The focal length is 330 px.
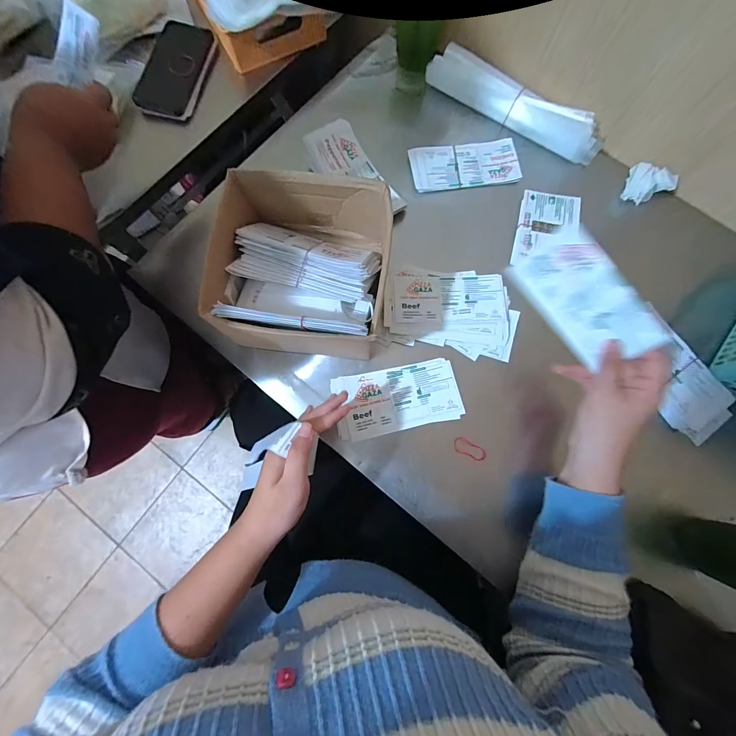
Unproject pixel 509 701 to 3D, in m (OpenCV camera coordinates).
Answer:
(0.086, 0.203, 0.204)

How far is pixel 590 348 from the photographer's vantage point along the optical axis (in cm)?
34.8

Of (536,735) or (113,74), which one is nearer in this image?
(536,735)

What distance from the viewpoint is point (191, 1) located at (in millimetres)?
544

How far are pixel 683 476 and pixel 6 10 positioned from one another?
1.173 metres

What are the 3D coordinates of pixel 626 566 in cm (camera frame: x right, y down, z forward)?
(24.7, 19.0, 32.0)

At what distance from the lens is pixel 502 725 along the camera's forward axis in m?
0.186

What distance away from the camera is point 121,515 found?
1.097 m

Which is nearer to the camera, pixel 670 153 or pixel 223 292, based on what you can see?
pixel 223 292

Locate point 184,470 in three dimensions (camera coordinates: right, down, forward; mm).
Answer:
(-618, 345, 1129)

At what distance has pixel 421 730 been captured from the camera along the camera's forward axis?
0.596 ft

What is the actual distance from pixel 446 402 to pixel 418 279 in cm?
17.1

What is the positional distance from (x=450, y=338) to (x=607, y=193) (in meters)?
0.343

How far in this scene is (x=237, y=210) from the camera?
39.5cm

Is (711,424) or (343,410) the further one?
(711,424)

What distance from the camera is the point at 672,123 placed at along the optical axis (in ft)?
1.402

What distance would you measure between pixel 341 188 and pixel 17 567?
154.5 centimetres

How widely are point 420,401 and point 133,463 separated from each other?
114.3 centimetres

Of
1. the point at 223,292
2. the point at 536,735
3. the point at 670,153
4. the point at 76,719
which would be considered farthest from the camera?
the point at 670,153

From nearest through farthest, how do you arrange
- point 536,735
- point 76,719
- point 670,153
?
point 536,735 < point 76,719 < point 670,153

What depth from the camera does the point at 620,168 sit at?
49.4 cm

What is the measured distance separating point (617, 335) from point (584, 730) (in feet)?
1.051

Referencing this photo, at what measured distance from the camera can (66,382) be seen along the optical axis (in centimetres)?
28.6
